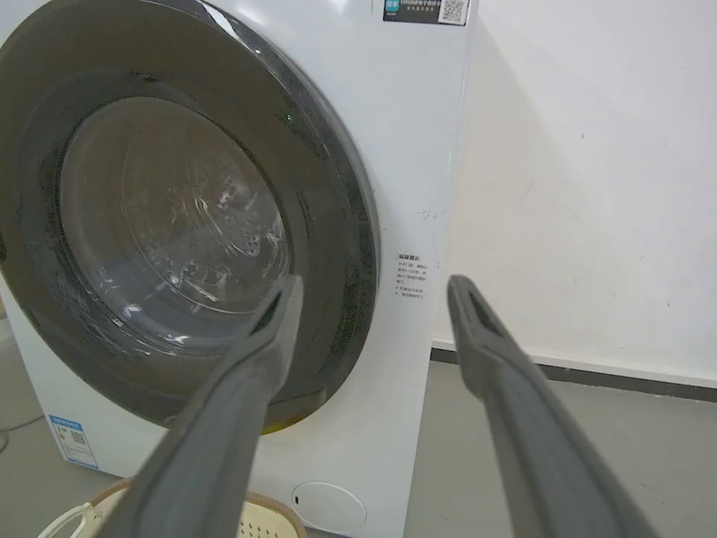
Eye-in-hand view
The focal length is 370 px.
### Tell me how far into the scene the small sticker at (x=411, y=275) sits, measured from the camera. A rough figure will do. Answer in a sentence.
It's 0.37m away.

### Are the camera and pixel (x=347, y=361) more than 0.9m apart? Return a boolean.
False

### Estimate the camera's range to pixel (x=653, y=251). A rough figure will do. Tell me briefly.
0.77m.

